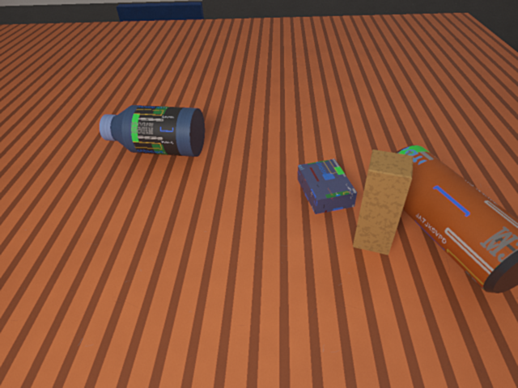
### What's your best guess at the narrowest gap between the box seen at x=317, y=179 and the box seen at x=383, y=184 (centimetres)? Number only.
2.3

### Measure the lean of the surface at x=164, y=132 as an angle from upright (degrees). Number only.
30

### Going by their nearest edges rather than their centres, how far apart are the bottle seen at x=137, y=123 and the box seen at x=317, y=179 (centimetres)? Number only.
11.5

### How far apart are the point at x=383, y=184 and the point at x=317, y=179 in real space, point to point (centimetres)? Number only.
9.8

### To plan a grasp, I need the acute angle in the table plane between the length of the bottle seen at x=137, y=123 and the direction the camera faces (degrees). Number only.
79

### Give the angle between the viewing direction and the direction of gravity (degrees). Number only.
48

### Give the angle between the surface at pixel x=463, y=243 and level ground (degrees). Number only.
71

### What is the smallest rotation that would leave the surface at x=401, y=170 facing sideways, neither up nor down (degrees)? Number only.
90

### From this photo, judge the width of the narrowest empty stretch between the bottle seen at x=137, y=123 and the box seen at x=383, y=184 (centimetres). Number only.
18.7

